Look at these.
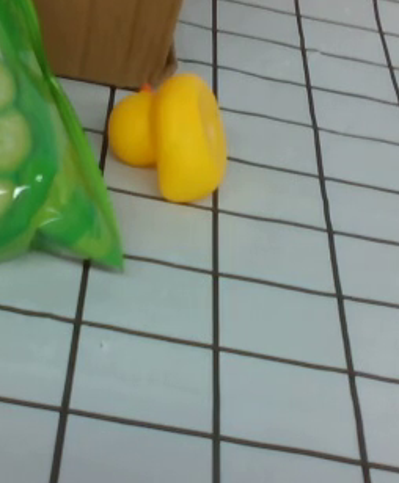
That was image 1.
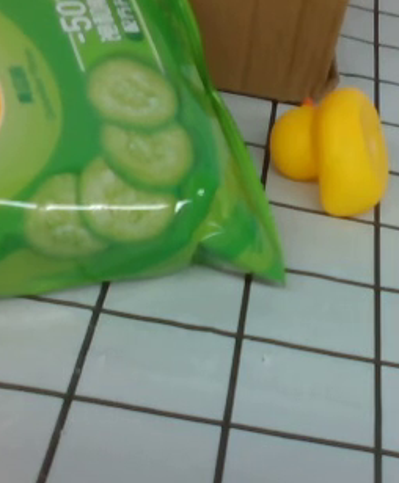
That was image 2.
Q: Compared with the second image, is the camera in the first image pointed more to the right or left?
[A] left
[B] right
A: B
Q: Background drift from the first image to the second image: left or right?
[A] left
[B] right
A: B
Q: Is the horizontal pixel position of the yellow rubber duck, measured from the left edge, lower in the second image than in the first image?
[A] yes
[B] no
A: B
